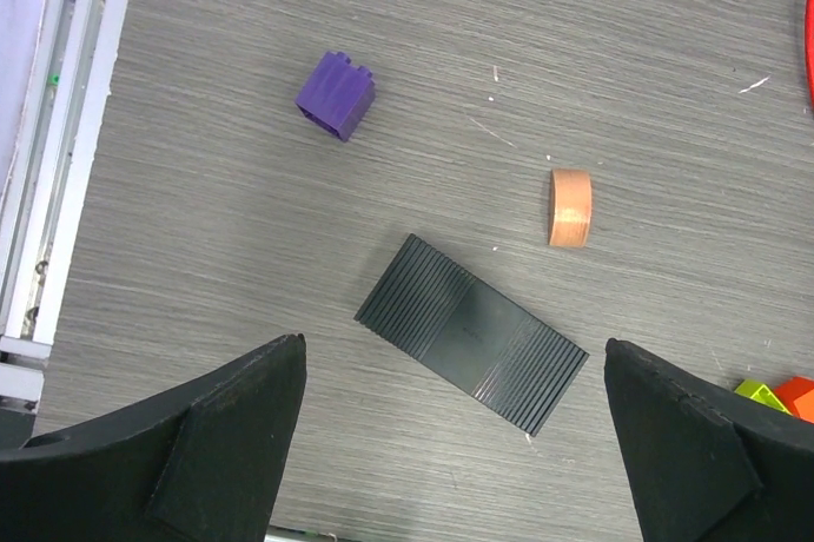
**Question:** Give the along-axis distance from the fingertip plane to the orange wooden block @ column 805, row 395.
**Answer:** 8.1 cm

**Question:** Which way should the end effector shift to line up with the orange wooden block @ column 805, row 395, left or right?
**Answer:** Right

